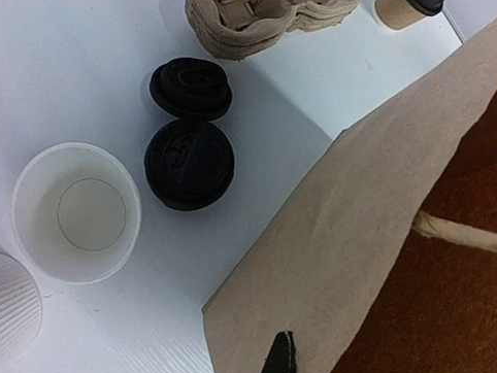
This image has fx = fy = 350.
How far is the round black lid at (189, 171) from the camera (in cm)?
34.2
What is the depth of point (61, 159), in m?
0.199
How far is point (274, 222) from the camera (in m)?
0.373
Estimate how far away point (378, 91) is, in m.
0.500
